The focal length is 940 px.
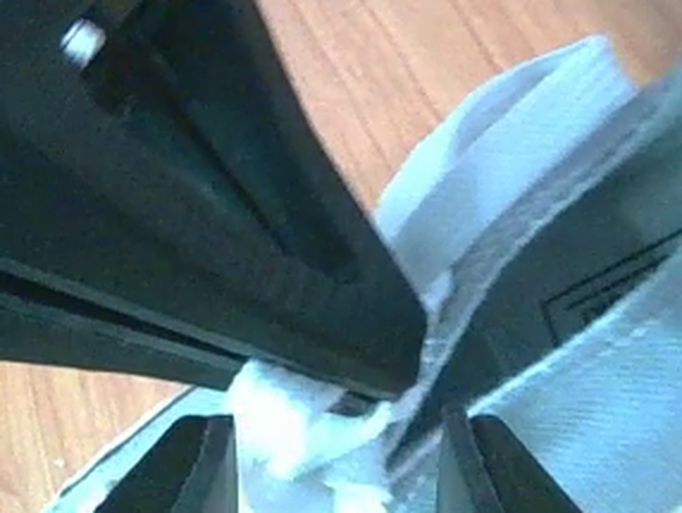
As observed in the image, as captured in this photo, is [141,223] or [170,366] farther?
[170,366]

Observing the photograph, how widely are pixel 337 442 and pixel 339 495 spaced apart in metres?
0.010

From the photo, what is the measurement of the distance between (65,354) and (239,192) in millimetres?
33

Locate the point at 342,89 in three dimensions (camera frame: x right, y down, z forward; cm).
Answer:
(0.0, -4.6, 25.3)

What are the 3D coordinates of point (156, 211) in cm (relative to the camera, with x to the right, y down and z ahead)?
(-1.9, -0.5, 9.5)

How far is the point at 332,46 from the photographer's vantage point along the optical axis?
25.8 cm

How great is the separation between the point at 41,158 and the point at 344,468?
2.62 inches

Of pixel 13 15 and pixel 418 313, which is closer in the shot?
pixel 13 15

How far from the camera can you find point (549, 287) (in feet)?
0.604

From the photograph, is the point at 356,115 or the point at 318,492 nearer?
the point at 318,492

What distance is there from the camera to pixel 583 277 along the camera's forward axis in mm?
180

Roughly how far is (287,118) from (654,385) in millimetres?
62

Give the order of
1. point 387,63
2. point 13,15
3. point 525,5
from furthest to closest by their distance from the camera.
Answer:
point 387,63 > point 525,5 > point 13,15

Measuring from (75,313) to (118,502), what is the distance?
3.8cm

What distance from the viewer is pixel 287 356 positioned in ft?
0.380

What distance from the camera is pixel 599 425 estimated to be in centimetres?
13.6

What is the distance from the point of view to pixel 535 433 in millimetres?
140

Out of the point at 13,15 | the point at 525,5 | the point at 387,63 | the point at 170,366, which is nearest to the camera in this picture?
the point at 13,15

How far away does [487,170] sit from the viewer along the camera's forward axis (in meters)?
0.136

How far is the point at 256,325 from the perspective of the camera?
0.110 m

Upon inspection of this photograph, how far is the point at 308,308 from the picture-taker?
0.112m

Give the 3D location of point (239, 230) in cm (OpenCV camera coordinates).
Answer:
(-1.1, -0.3, 10.5)
